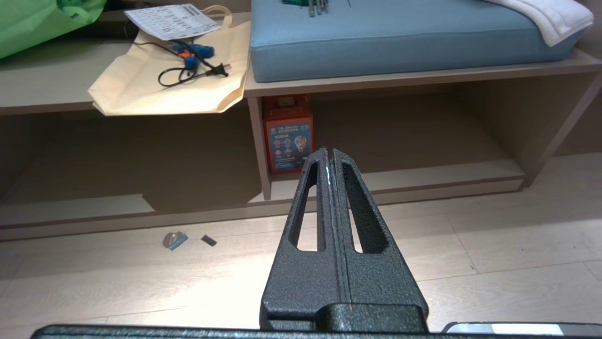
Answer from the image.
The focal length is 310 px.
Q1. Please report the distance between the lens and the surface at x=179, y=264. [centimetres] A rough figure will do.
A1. Somewhere near 82 cm.

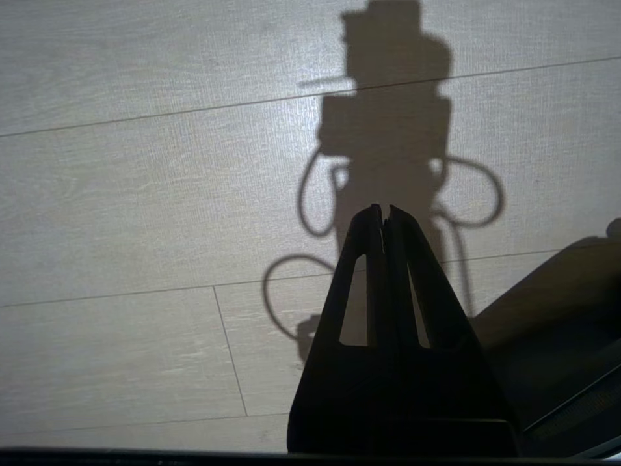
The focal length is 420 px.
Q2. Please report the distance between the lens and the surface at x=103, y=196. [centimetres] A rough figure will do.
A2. Somewhere near 48 cm.

